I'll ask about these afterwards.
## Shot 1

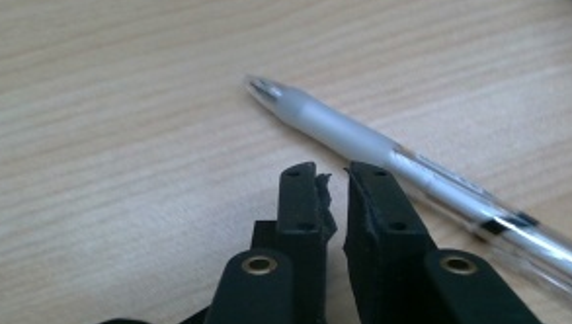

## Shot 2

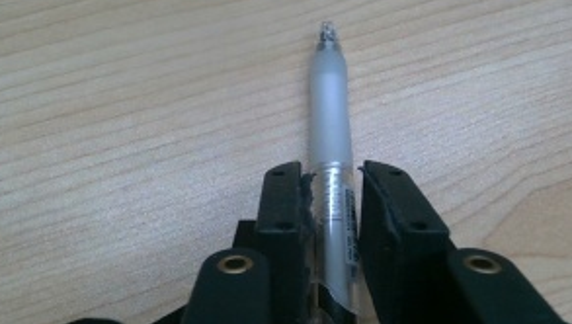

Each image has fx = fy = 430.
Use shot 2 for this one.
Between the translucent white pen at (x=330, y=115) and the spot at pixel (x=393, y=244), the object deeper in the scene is the translucent white pen at (x=330, y=115).
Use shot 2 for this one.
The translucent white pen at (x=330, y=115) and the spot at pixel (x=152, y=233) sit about 5.7 cm from each other.
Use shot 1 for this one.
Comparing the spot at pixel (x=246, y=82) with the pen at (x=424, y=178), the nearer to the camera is the pen at (x=424, y=178).
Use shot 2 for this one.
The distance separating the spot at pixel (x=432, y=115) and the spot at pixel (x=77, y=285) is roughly 11.1 cm.
